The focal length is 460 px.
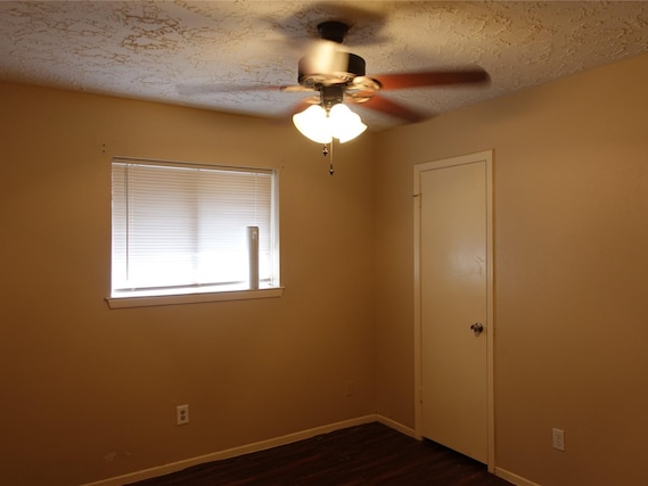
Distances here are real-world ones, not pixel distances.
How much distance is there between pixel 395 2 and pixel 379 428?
316 centimetres

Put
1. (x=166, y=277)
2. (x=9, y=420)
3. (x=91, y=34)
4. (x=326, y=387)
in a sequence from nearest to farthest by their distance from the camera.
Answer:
1. (x=91, y=34)
2. (x=9, y=420)
3. (x=166, y=277)
4. (x=326, y=387)

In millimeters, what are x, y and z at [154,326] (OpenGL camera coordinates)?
(-1102, -539, -2981)

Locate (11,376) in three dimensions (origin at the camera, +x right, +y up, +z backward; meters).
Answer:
(-1.76, -0.75, -2.58)

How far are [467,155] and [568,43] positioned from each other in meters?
1.08

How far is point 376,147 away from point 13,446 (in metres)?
3.26

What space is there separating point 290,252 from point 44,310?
1652mm

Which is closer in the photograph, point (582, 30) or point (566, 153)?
point (582, 30)

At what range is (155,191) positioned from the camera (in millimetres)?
3041

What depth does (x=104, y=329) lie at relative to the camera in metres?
2.83

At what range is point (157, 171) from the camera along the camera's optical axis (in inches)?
120

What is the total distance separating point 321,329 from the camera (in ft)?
12.1

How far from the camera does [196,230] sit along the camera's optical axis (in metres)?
3.19

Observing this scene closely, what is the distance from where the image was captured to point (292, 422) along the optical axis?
3519 mm

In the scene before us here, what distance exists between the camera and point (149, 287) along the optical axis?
10.0 ft

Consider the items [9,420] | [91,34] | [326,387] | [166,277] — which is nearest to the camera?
[91,34]

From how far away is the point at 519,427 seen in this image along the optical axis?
2876mm

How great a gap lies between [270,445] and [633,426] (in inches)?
89.9

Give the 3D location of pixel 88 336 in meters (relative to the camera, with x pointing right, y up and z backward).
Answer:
(-1.43, -0.57, -2.78)

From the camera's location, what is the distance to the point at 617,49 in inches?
88.8

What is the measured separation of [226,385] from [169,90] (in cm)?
199

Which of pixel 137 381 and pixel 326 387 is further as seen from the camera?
pixel 326 387

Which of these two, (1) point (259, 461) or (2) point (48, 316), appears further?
(1) point (259, 461)
